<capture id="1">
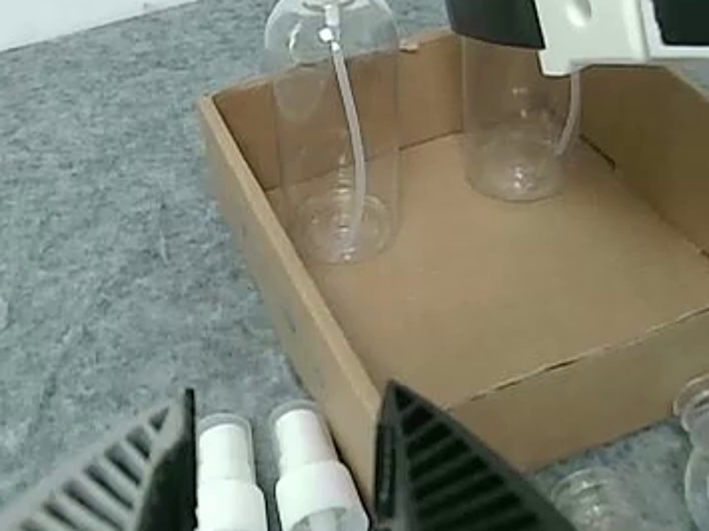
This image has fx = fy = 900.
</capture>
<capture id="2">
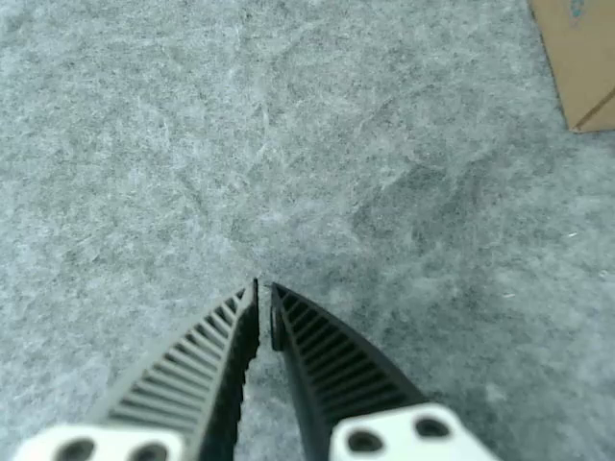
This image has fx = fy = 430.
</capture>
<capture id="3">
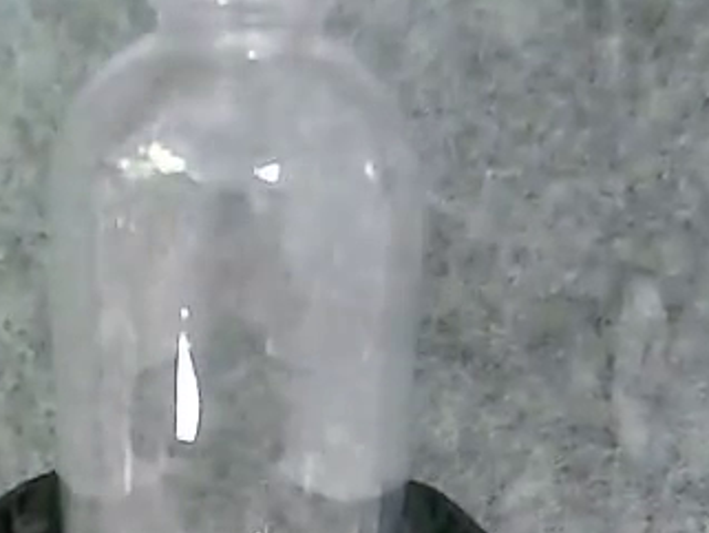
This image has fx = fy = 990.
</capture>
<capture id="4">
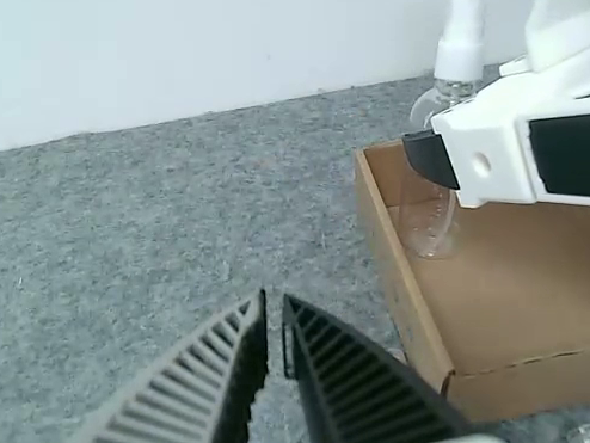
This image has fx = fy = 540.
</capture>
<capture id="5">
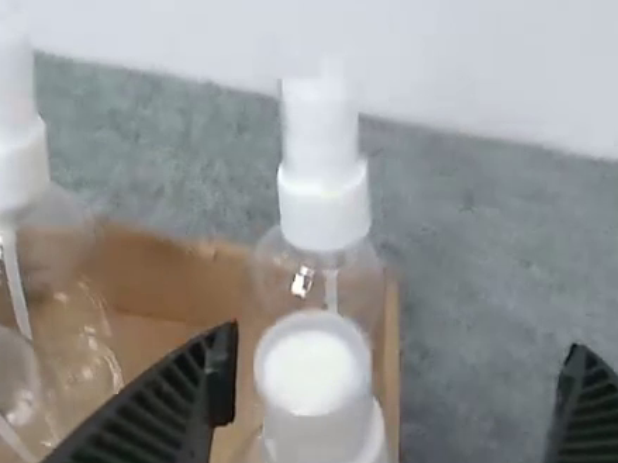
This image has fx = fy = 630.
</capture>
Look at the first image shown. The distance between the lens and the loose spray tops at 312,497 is 21 cm.
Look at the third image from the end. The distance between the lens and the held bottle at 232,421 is 14 cm.
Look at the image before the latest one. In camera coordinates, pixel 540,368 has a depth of 25 cm.
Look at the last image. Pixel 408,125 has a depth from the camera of 40 cm.
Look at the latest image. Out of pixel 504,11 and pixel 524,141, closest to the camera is pixel 504,11.
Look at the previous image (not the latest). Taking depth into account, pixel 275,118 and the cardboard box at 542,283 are 31 cm apart.
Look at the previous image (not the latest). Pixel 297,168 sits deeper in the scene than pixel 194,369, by 39 cm.
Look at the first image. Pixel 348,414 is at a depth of 22 cm.
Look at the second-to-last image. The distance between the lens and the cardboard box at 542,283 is 36 cm.
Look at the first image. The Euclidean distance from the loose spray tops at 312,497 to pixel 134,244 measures 12 cm.
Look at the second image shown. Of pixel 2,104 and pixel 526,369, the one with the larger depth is pixel 2,104.
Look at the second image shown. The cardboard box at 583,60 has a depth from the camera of 15 cm.
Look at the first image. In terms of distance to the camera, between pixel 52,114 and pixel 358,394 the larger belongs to pixel 52,114.
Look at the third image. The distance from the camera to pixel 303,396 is 14 cm.
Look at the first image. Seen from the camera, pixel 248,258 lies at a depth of 28 cm.
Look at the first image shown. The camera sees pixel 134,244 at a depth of 30 cm.
